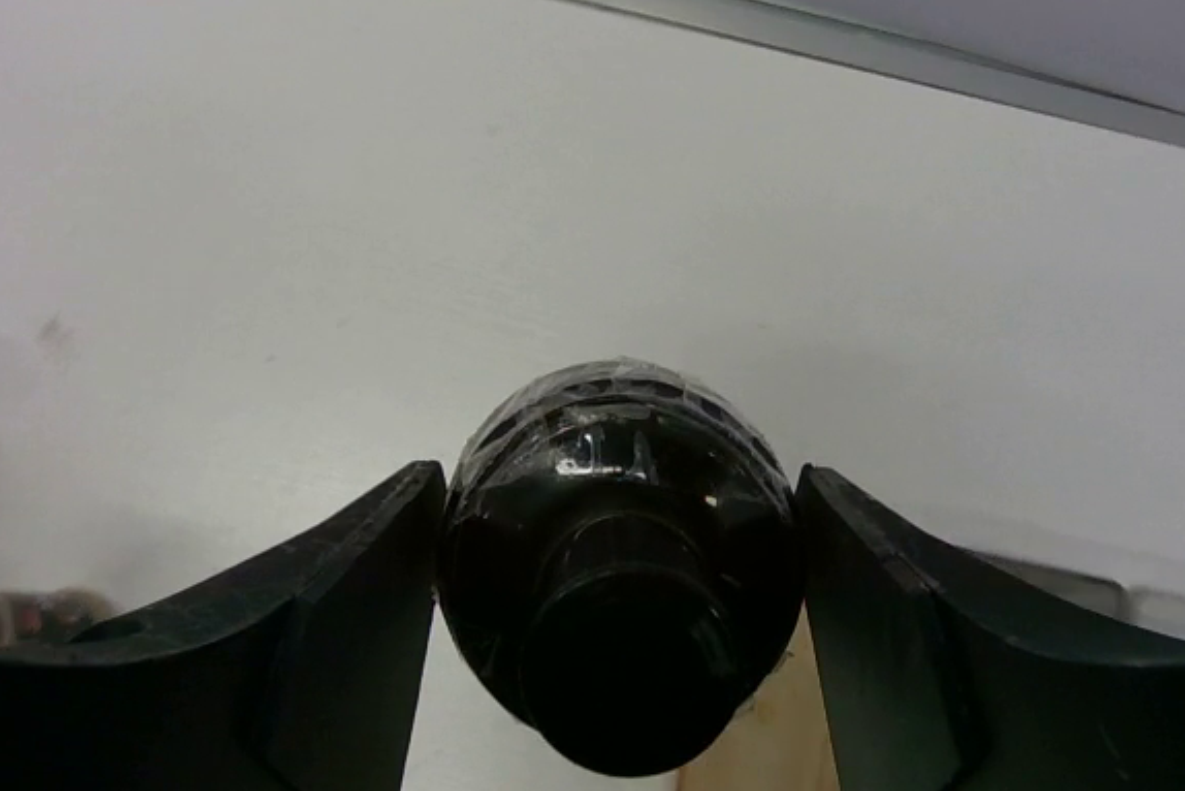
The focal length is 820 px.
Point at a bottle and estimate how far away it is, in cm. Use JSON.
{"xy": [622, 560], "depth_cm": 8.8}
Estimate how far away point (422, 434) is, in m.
0.391
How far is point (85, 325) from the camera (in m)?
0.400
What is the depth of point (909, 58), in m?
0.478
